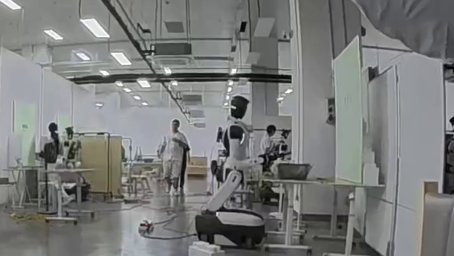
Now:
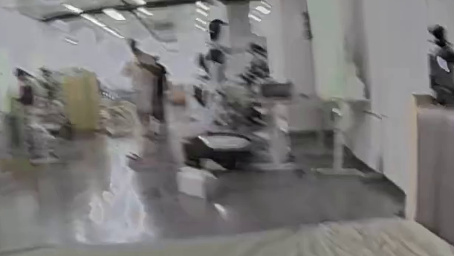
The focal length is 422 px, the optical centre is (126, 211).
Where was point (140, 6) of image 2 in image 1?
[170, 77]
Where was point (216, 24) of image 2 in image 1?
[239, 101]
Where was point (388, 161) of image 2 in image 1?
[398, 247]
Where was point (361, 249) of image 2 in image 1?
out of view
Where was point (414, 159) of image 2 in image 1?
[418, 245]
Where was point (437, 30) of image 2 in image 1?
out of view
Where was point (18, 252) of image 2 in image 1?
out of view
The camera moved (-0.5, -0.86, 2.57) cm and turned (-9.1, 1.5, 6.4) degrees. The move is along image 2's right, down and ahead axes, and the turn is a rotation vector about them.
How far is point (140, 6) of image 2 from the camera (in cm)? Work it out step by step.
In image 1: (170, 77)
Lens distortion: too large to triangulate
Depth ≈ 668.6 cm
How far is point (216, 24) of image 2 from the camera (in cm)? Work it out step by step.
In image 1: (239, 101)
Lens distortion: too large to triangulate
Depth ≈ 391.1 cm
